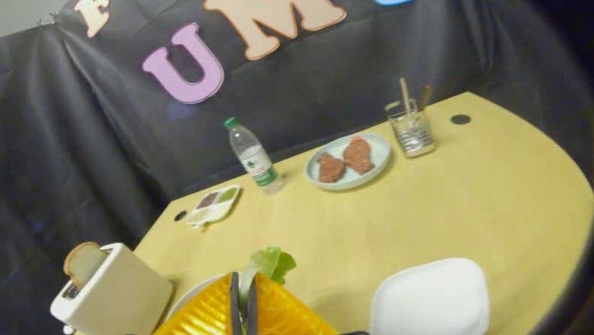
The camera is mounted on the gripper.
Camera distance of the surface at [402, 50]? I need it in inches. 26.3 in
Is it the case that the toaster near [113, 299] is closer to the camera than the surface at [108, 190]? yes
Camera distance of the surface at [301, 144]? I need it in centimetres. 89.9 cm
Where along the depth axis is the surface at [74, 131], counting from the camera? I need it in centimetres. 69.5 cm
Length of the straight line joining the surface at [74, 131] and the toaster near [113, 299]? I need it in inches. 34.5 in
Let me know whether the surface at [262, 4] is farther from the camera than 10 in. yes
